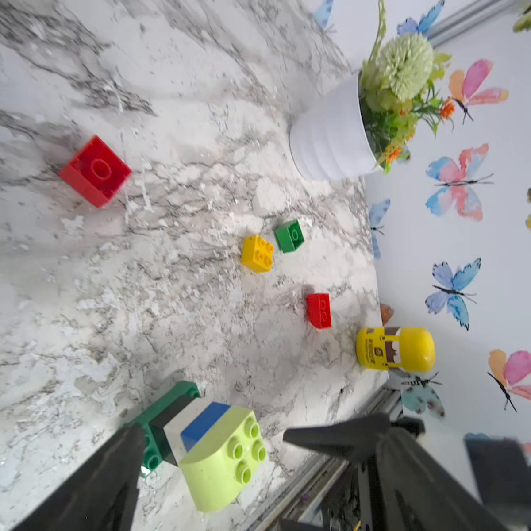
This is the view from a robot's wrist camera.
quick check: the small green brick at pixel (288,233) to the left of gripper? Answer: no
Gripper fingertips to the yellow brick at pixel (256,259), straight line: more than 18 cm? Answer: yes
